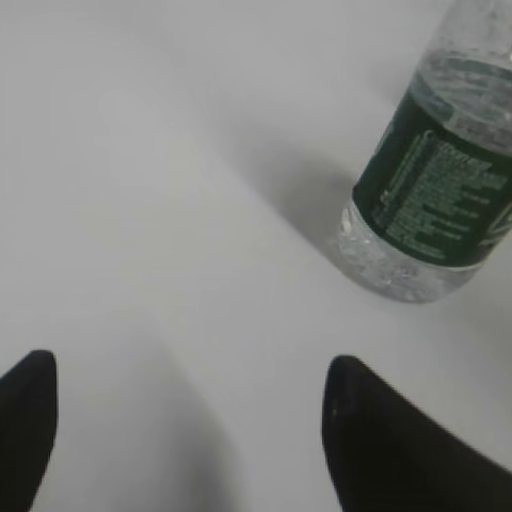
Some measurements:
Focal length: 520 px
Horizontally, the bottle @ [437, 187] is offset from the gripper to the right.
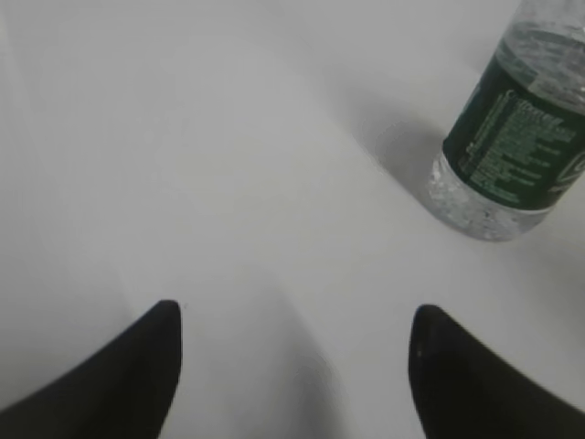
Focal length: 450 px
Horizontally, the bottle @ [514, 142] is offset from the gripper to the right.
